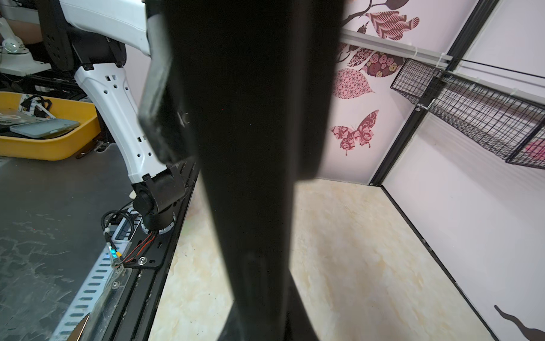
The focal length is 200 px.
Please compute the straight-line distance between the surface at (110, 64) and the surface at (130, 34).
A: 3.6 inches
B: 5.2 inches
Answer: B
Please identify which of the surface at (130, 34) and the surface at (385, 331) is nearest the camera.
A: the surface at (130, 34)
B: the surface at (385, 331)
Answer: A
Between the surface at (377, 12) and the surface at (385, 331), what's the distance?
A: 58.4 inches
B: 28.5 inches
Answer: B
Please report the distance between the lens and the surface at (412, 224).
A: 40.0 inches
B: 28.1 inches
C: 19.8 inches
Answer: B
Can you tell how far the surface at (110, 64) is from the camera?
A: 22.8 inches
B: 12.7 inches
Answer: B
Distance from camera: which is greater, the surface at (391, 2) or the surface at (386, 310)?
A: the surface at (386, 310)
B: the surface at (391, 2)
Answer: B
